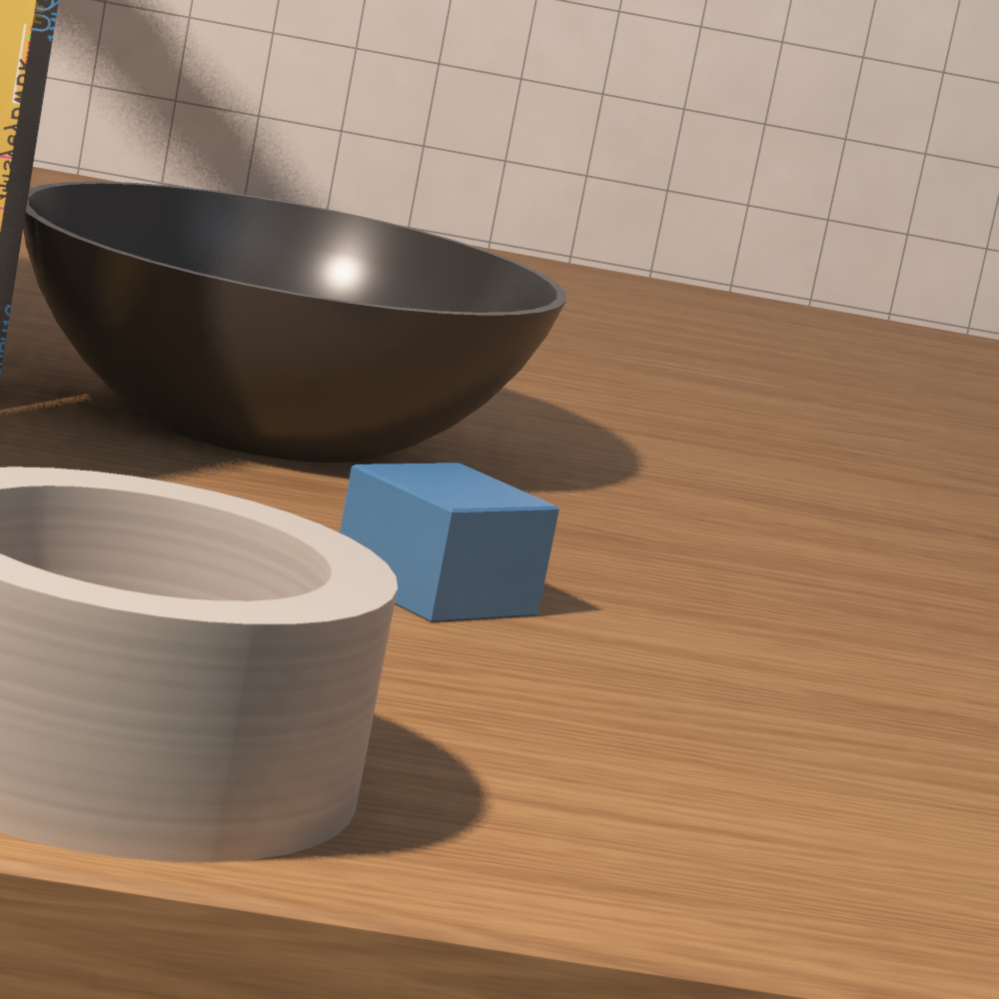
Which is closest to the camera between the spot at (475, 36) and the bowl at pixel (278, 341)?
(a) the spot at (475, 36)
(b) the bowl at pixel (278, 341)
(b)
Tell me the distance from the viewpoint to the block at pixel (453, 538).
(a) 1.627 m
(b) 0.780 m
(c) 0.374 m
(b)
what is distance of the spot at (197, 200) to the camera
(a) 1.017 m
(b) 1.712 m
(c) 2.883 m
(a)
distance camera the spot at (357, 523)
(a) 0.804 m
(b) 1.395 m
(a)
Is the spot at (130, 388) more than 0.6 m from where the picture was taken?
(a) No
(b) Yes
(b)
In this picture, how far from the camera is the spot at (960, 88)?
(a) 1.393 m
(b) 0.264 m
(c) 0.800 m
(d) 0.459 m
(a)
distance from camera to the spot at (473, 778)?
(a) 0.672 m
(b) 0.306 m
(a)
